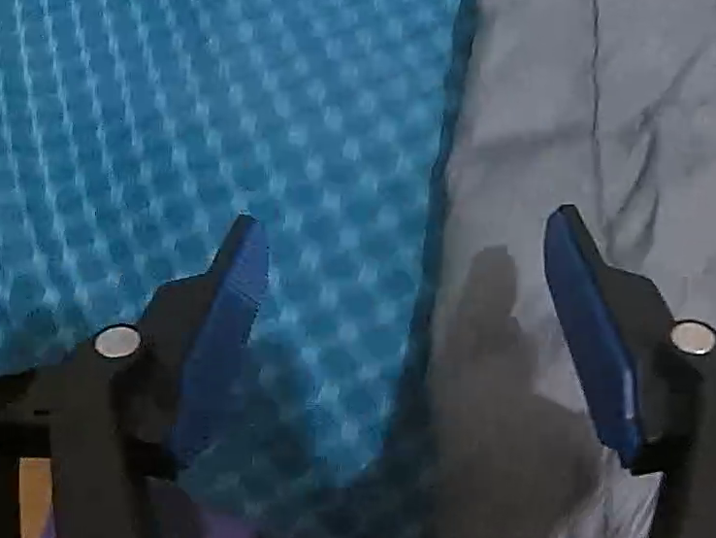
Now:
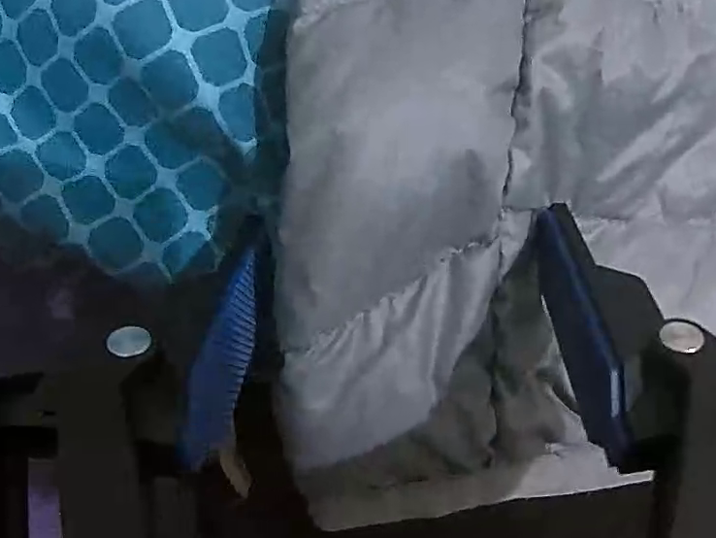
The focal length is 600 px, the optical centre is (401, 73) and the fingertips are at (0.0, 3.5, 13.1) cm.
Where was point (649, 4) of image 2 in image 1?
[713, 284]
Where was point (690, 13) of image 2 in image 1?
out of view
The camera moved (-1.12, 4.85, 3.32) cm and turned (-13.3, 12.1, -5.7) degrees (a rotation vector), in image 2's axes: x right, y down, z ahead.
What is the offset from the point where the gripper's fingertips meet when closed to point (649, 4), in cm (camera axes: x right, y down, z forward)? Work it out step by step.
Same point in image 1: (713, 284)
Lens distortion: too large to triangulate
Depth ≈ 13.8 cm
Right of the camera ≈ 6.1 cm
Down from the camera ≈ -1.7 cm
Offset = (right, down, depth) − fingertips = (6.1, -1.7, 13.8) − (0.0, 3.5, 13.1) = (6.1, -5.2, 0.7) cm
Would the fingertips close on that exact spot? no
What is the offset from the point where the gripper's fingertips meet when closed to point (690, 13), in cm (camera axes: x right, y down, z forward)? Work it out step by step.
Same point in image 1: out of view, so can't triangulate
Depth ≈ 14.5 cm
Right of the camera ≈ 7.6 cm
Down from the camera ≈ -1.6 cm
Offset = (right, down, depth) − fingertips = (7.6, -1.6, 14.5) − (0.0, 3.5, 13.1) = (7.6, -5.1, 1.4) cm
Would the fingertips close on that exact spot? no
